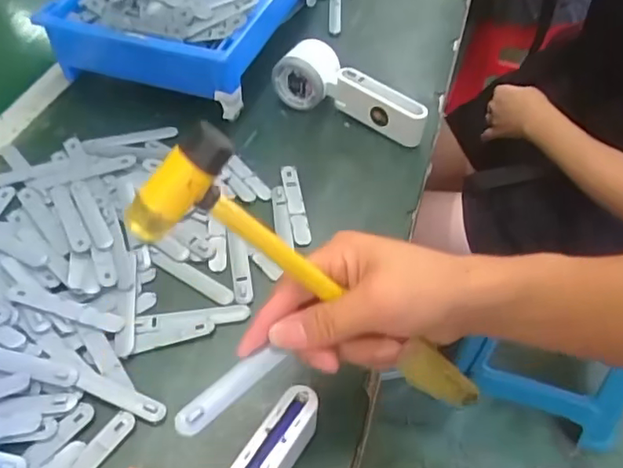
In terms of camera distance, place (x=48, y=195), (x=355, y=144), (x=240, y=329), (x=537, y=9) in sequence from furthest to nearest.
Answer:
1. (x=537, y=9)
2. (x=355, y=144)
3. (x=48, y=195)
4. (x=240, y=329)

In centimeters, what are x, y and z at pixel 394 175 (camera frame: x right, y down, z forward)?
(8.0, -5.7, 55.3)

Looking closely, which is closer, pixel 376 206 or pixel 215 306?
pixel 215 306

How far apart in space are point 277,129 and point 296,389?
314 millimetres

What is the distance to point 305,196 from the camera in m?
0.53

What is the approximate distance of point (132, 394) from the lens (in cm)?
39.9

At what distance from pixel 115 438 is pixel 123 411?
0.02 meters

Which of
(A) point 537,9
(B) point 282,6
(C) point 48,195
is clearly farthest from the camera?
(A) point 537,9

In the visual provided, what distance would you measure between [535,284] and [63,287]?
34.7 centimetres

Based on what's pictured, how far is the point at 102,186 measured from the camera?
52.4 centimetres

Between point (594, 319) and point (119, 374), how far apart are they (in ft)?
1.06

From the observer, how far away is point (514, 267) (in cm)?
35.2

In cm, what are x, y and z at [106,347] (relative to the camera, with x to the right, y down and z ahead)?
(-15.1, 8.3, 42.0)

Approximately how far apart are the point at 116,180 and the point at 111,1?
0.630 feet

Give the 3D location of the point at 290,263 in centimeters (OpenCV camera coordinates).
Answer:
(-1.2, 1.6, 32.0)

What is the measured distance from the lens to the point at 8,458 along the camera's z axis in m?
0.37

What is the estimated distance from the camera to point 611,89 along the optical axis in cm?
64.7

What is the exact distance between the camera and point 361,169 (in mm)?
562

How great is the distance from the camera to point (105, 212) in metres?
0.50

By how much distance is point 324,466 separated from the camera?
15.04 inches

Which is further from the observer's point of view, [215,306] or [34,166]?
[34,166]

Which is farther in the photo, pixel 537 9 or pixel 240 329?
pixel 537 9

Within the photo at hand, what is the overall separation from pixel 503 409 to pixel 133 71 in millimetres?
953
